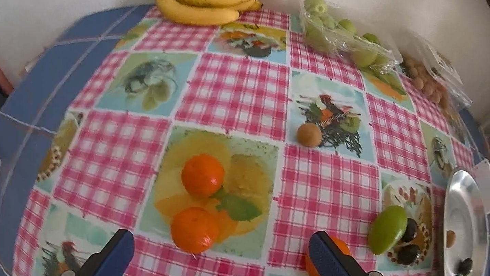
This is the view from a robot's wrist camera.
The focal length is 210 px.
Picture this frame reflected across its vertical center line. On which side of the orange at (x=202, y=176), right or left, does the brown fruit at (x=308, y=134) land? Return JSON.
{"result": "left"}
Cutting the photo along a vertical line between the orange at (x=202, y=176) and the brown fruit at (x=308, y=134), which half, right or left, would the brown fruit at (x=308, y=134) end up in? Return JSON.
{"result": "right"}
